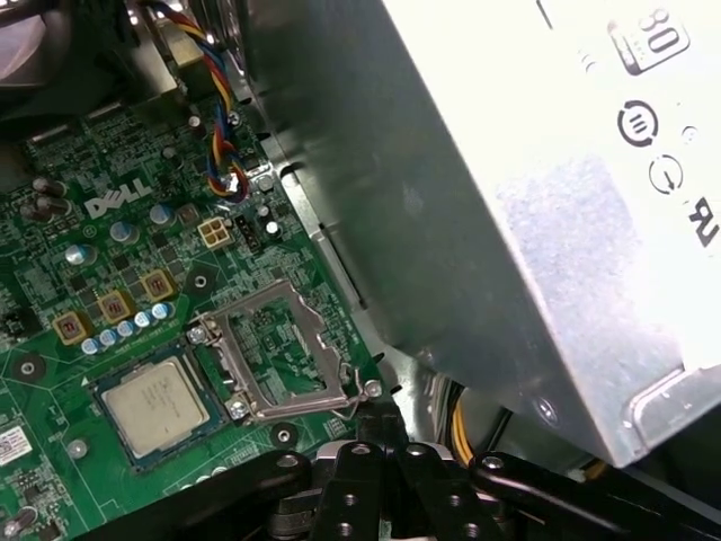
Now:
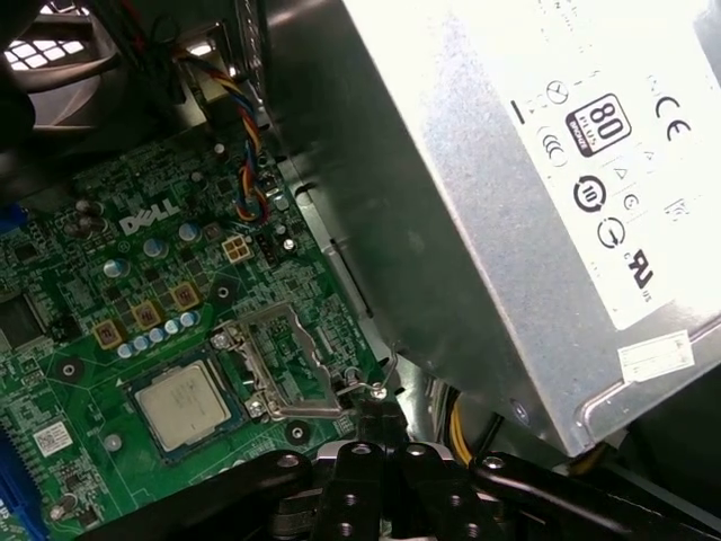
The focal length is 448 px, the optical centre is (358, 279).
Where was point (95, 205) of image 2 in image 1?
[57, 185]
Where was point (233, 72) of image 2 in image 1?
[211, 40]
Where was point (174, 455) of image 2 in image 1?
[146, 463]
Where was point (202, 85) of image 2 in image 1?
[172, 47]
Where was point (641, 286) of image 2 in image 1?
[705, 244]
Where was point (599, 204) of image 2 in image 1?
[651, 137]
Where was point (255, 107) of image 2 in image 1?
[236, 78]
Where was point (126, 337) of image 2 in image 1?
[92, 331]
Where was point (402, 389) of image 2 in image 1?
[399, 387]
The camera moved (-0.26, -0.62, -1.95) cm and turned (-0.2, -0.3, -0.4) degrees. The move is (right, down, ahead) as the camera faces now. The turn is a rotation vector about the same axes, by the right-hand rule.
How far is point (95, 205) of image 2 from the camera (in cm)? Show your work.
In image 1: (57, 185)
Lens distortion: small
Without the rotation = (57, 185) rotated by (0.2, 0.3, 0.4) degrees = (61, 182)
Parallax in x = 61 - 95 = -34 px
Pixels from centre = 61 - 358 = -297 px
Depth = (focal length * move right - pixels from centre * move ahead) / parallax = (448 * (-0.26) - (-297) * (-1.95)) / (-34) = (-116.48 - 579.15) / (-34) = -695.63 / (-34) = 20.5 cm
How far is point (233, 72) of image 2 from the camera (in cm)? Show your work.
In image 1: (211, 40)
Lens distortion: small
Without the rotation = (211, 40) rotated by (0.2, 0.3, 0.4) degrees = (215, 37)
Parallax in y = 37 - 72 = -35 px
Pixels from centre = 37 - 279 = -242 px
Depth = (focal length * move down - pixels from centre * move ahead) / parallax = (448 * (-0.62) - (-242) * (-1.95)) / (-35) = (-277.76 - 471.9) / (-35) = -749.66 / (-35) = 21.4 cm
